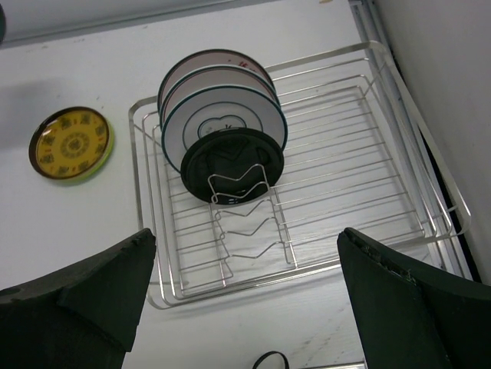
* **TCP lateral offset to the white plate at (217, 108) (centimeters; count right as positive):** -3.8
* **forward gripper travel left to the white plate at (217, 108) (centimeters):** 26.5
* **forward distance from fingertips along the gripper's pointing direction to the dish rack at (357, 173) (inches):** 10.4
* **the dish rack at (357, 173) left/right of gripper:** right
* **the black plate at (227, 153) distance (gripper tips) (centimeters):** 27.3
